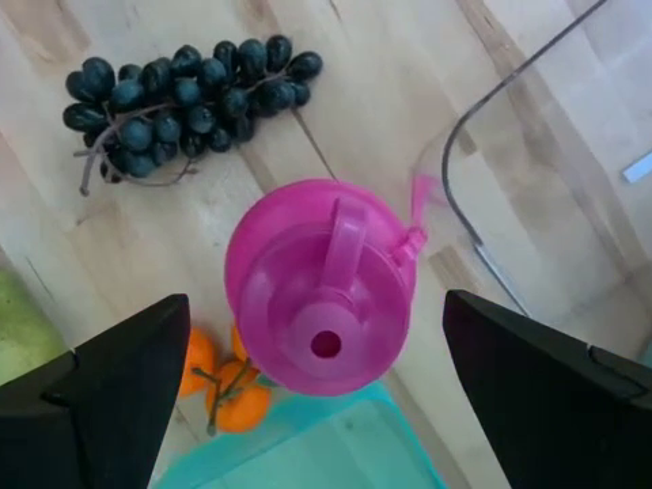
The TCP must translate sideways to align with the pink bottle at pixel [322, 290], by 0.2 cm to the left.
